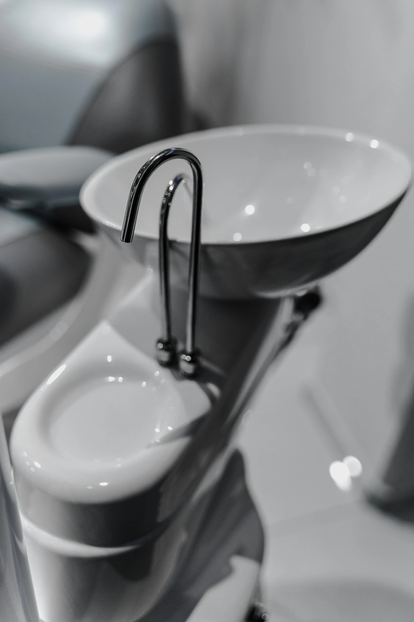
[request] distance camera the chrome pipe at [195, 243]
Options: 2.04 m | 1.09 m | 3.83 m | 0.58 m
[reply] 0.58 m
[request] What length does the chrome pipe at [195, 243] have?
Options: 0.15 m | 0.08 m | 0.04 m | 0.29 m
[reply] 0.15 m
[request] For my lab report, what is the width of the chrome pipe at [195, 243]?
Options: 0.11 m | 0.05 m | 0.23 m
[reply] 0.05 m
